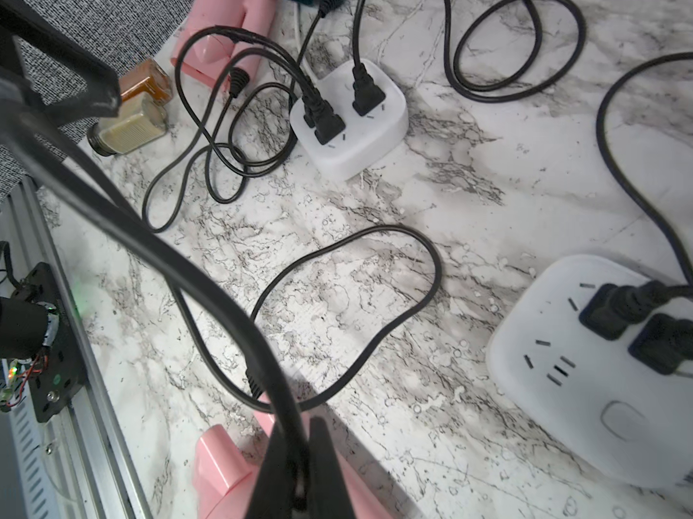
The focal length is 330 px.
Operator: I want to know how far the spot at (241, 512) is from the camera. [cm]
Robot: 20 centimeters
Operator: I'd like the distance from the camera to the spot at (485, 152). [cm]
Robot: 30 centimeters
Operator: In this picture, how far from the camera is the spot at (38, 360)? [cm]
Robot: 34 centimeters
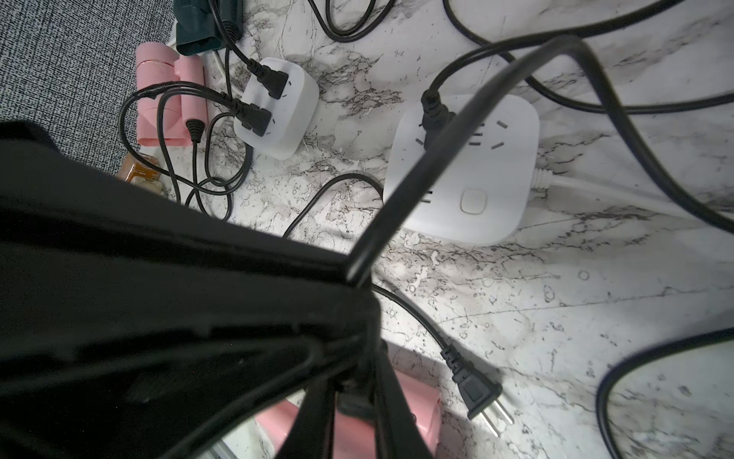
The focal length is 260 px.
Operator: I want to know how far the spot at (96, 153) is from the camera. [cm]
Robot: 54 centimeters
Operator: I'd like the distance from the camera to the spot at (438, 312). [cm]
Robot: 20 centimeters
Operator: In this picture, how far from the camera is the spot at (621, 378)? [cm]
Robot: 15 centimeters
